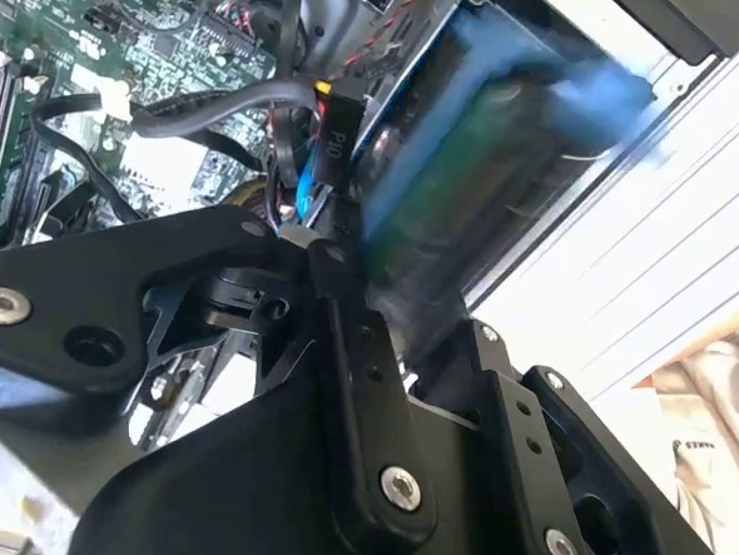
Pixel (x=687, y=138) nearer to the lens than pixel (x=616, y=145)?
No.
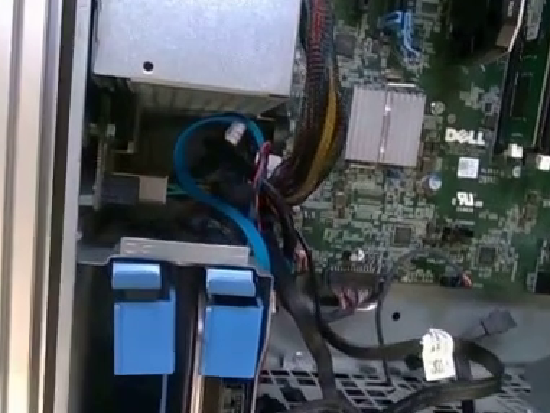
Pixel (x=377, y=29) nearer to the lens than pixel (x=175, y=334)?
No.
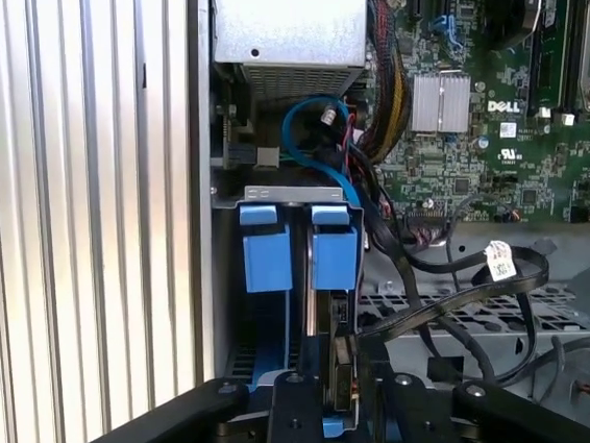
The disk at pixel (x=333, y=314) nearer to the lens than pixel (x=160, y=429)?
No.
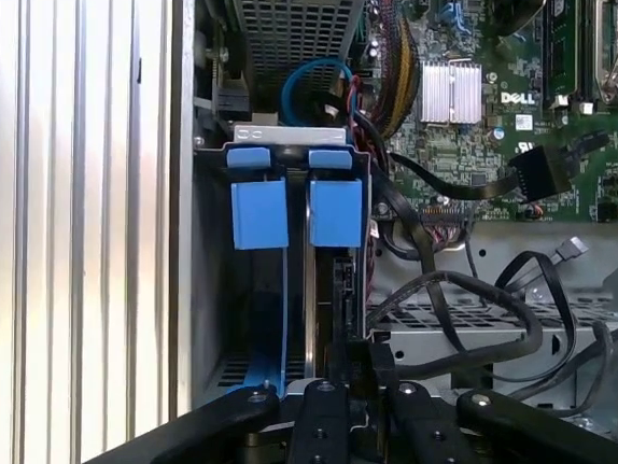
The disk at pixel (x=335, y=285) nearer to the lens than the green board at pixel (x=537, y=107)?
Yes.
